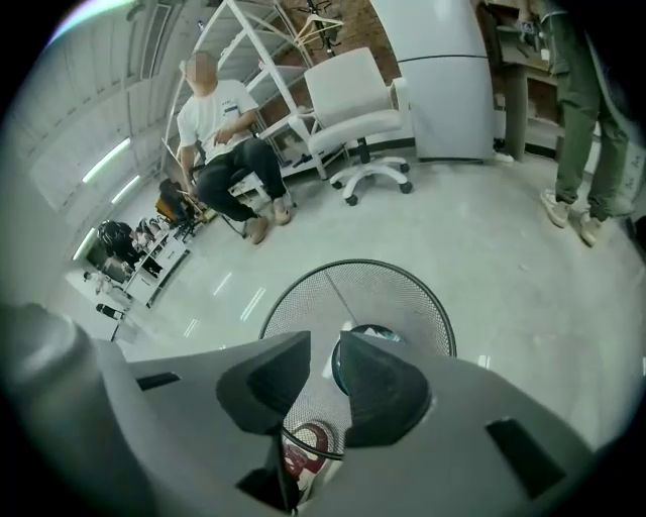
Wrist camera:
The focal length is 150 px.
please estimate depth for the point at (206,143)
(Unit: mm) Return JSON. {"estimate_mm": 657}
Going by depth from the camera, is the point at (460,311) the nearer one relative to the point at (281,266)? Return JSON. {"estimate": true}
In this picture, how far from the camera is the point at (275,310) in mm? Return JSON. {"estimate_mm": 210}
distance camera the point at (293,297)
(Unit: mm) Return JSON. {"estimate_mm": 226}
Please report the distance between the lens and the point at (315,149). (Unit: mm) Return JSON. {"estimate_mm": 645}
From the camera, how far is the point at (217,316) in mm? Return JSON. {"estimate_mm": 655}
